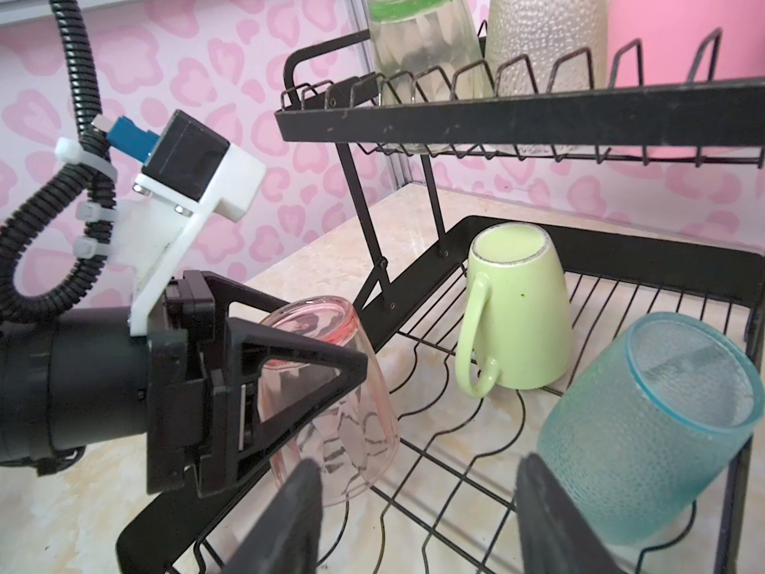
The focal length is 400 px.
> After a top-bottom mirror of this image, would the yellow-green cup sit in the right or left half?
1: left
2: right
2
> If the yellow-green cup were removed, would the number of items to the right of the gripper, from the camera's view, go down?
1: yes
2: no
1
